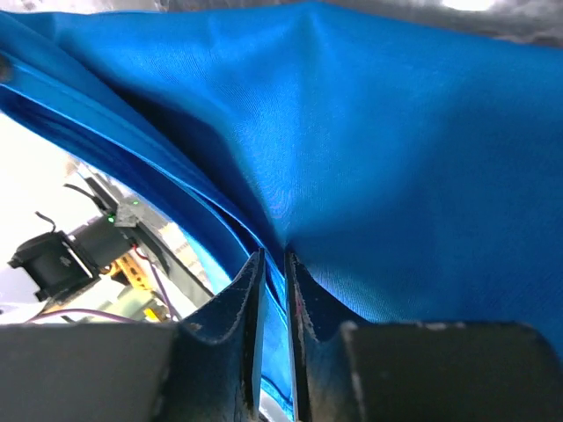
Prompt: Please say distance from gripper finger tip until the blue fabric at <395, 159>.
(A) 8.4cm (B) 27.6cm (C) 18.6cm (D) 12.5cm
Response: A

